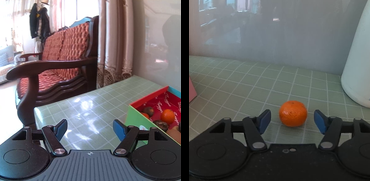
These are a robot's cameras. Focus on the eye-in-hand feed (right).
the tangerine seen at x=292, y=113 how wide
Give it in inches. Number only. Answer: 1.6
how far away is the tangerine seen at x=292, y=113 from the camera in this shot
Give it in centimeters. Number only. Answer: 15.0
